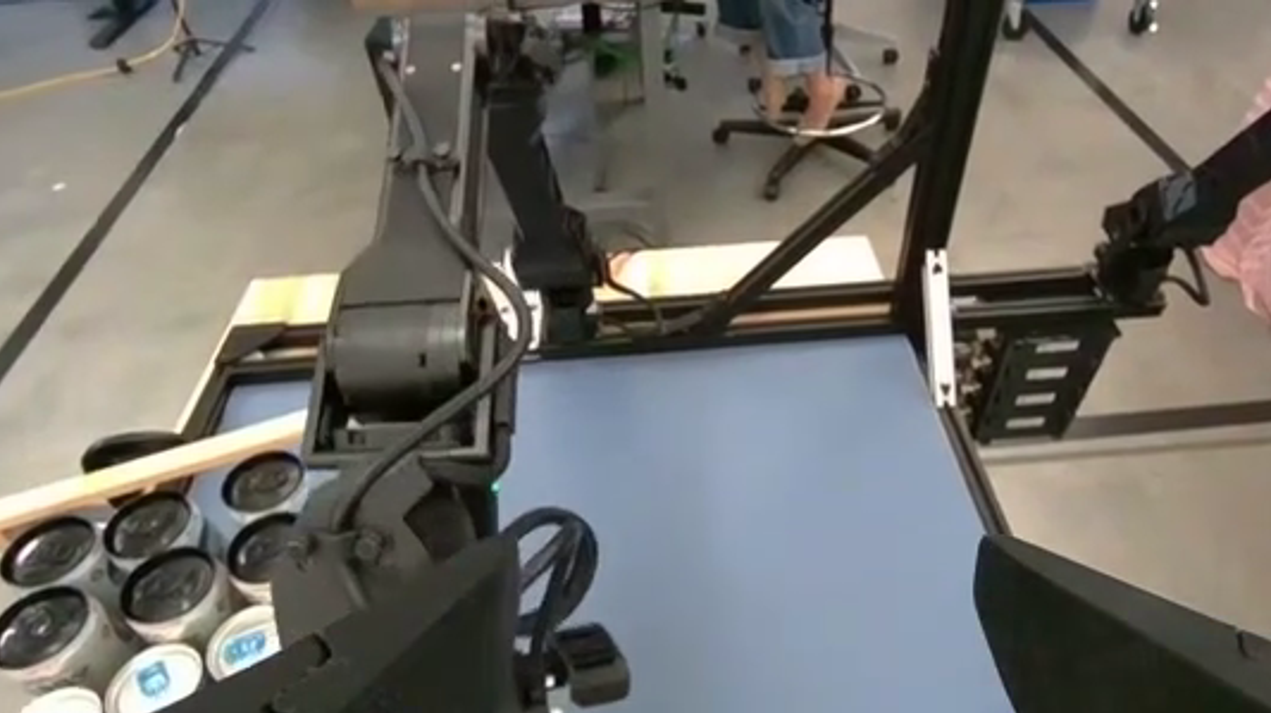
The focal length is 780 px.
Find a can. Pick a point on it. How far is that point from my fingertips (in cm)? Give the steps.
Where the fingertips would meet: at (748, 570), depth ~ 11.0 cm
Can: at (53, 645), depth ~ 44.2 cm
Forward = object depth - fingertip depth = 44.2 - 11.0 = 33.2 cm
Right of the fingertips ~ -37.1 cm
Down from the fingertips ~ 10.3 cm
Total distance = sqrt(forward**2 + right**2 + down**2) = sqrt(33.2**2 + (-37.1)**2 + 10.3**2) = 50.8 cm
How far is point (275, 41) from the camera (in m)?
3.882
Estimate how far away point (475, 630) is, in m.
0.089
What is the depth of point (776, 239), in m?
2.432
